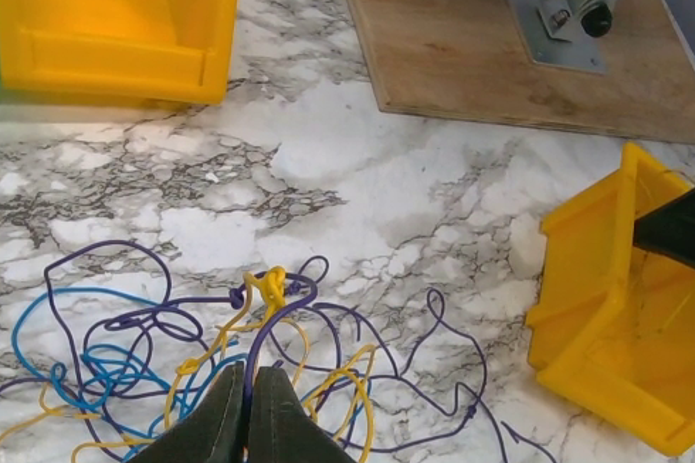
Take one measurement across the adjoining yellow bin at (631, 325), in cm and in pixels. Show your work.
Physical span ≈ 19.9 cm
Edge pixels: (628, 145), (628, 431)
Span in the image = 431 - 145 = 286 px
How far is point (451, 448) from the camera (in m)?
0.339
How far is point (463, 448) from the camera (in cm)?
34.2
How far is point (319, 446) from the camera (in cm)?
9.0
